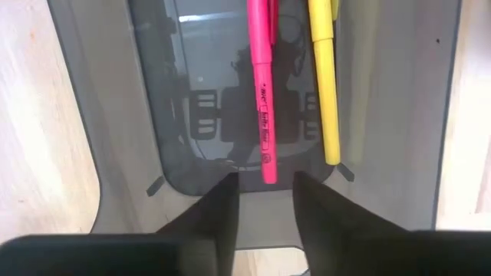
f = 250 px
[request] The pink marker near x=258, y=14 is the target. How far do I shift sideways and vertically to align?
[reply] Left by 0.1 inches / up by 2.8 inches
[request] The yellow marker near x=321, y=11 — how much sideways and how much up or down to line up?
[reply] Right by 1.2 inches / up by 2.9 inches
[request] How far forward until the jaws are level with the pink marker near x=258, y=14?
[reply] 1.5 inches
